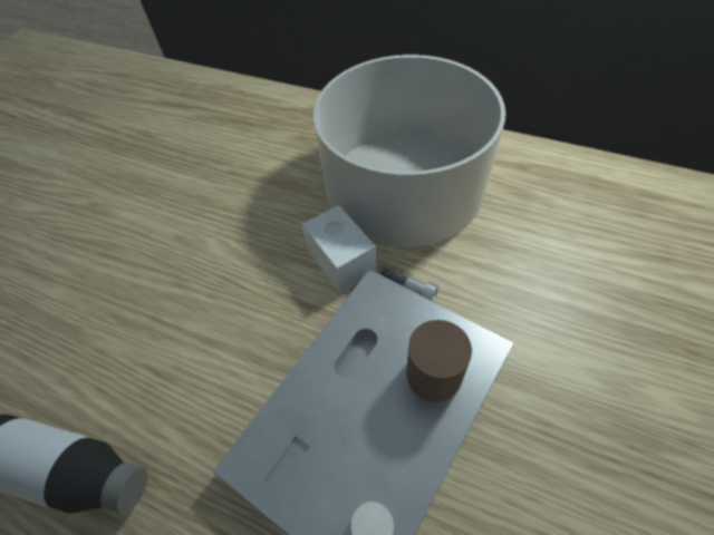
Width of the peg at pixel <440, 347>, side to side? 4.3 cm
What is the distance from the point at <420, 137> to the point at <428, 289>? 22.0 cm
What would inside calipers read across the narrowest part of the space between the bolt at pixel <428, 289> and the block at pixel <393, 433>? 0.5 cm
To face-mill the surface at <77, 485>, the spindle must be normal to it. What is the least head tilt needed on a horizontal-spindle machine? 59 deg
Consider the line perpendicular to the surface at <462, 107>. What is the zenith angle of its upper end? 89 deg
